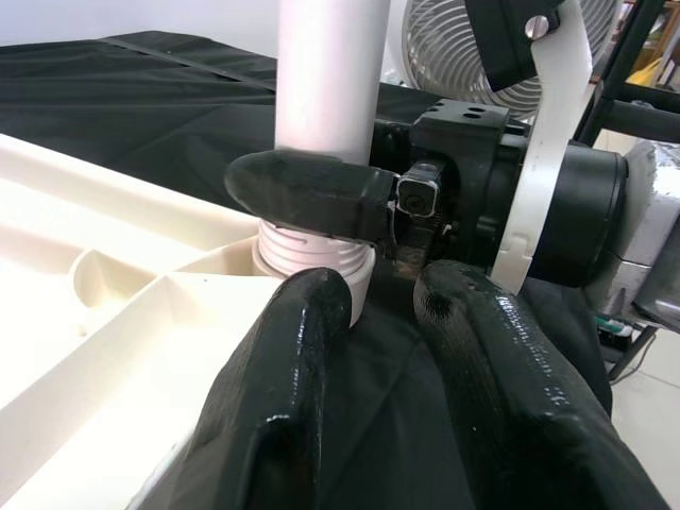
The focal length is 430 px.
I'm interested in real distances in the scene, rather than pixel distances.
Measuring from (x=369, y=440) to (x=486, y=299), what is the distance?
103 mm

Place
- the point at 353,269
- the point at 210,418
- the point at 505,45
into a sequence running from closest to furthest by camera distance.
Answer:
the point at 210,418 → the point at 505,45 → the point at 353,269

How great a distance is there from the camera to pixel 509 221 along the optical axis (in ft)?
0.384

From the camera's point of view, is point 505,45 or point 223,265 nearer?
point 505,45

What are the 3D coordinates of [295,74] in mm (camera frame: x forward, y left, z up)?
(131, 14, 55)

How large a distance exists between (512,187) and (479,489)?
82 mm

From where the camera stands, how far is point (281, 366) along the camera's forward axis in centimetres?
6.2

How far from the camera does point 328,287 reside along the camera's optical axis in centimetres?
8.9

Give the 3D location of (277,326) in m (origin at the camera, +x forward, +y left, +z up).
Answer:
(0.070, 0.010, -0.012)

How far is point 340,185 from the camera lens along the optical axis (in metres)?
0.123

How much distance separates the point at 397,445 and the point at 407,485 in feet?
0.047

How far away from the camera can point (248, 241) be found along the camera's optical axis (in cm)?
17.5

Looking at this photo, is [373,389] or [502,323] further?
[373,389]

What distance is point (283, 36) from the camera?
130mm

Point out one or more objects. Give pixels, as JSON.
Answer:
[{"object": "leg", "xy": [324, 74]}]

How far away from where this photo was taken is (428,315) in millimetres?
89

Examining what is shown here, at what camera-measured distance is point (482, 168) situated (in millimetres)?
120

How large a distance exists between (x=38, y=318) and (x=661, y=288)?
21.1 cm
